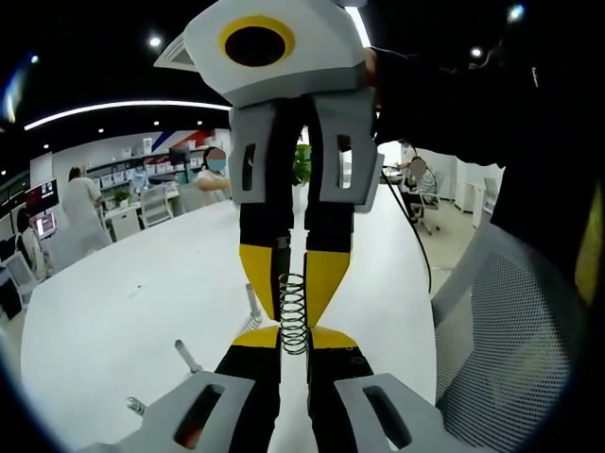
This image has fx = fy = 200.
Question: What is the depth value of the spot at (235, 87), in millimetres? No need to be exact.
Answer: Around 76 mm

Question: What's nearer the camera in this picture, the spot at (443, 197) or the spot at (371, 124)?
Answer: The spot at (371, 124)

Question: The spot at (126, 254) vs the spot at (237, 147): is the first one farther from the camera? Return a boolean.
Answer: True

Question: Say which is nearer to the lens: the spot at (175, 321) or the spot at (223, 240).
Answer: The spot at (175, 321)

